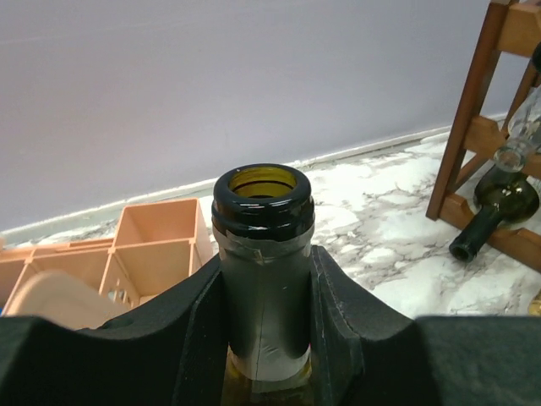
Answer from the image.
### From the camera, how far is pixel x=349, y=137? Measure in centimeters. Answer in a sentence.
In camera coordinates, pixel x=349, y=137 has a depth of 61.1cm.

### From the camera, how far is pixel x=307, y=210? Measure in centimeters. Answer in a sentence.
In camera coordinates, pixel x=307, y=210 has a depth of 9.7cm.

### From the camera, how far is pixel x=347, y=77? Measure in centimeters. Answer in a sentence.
In camera coordinates, pixel x=347, y=77 has a depth of 53.4cm.

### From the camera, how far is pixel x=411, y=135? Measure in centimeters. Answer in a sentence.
In camera coordinates, pixel x=411, y=135 has a depth of 63.2cm.

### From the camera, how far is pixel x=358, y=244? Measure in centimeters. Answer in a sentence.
In camera coordinates, pixel x=358, y=244 has a depth of 46.1cm.

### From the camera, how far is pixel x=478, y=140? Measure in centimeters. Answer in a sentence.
In camera coordinates, pixel x=478, y=140 has a depth of 38.4cm.

